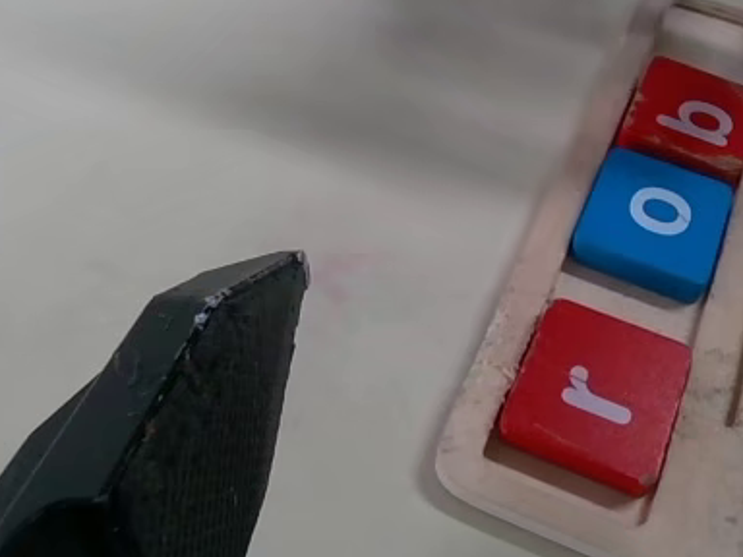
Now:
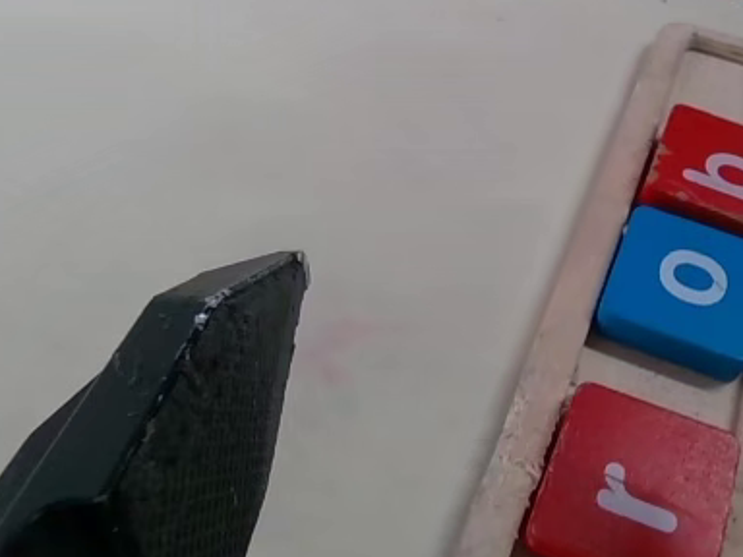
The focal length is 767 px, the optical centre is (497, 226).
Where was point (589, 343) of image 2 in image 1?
[564, 268]
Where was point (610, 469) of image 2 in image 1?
[575, 371]
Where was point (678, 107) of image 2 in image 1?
[657, 59]
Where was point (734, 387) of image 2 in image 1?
[694, 309]
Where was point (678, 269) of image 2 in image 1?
[647, 204]
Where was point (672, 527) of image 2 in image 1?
[626, 420]
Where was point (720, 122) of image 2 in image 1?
[696, 73]
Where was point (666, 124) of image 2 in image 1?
[645, 75]
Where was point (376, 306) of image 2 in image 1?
[376, 234]
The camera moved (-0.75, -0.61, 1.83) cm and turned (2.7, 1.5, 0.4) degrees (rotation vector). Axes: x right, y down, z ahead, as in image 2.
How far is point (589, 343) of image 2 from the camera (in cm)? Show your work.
Match in image 1: (564, 268)
Lens distortion: small
Corrected for the turn = (564, 268) rotated by (-2.7, -1.5, -0.4) degrees = (544, 304)
Disparity in x = 544 − 589 = -45 px
Pixels from centre = 544 − 497 = 47 px
Depth = (focal length × move right − pixels from centre × move ahead) / disparity = (767 × (-0.75) − 47 × 1.83) / (-45) = (-575.25 − 86.01) / (-45) = -661.26 / (-45) = 14.7 cm
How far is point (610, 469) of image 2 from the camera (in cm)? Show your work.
Match in image 1: (575, 371)
Lens distortion: small
Corrected for the turn = (575, 371) rotated by (-2.7, -1.5, -0.4) degrees = (557, 408)
Disparity in y = 408 − 469 = -61 px
Pixels from centre = 408 − 226 = 182 px
Depth = (focal length × move down − pixels from centre × move ahead) / disparity = (767 × (-0.61) − 182 × 1.83) / (-61) = (-467.87 − 333.06) / (-61) = -800.93 / (-61) = 13.1 cm
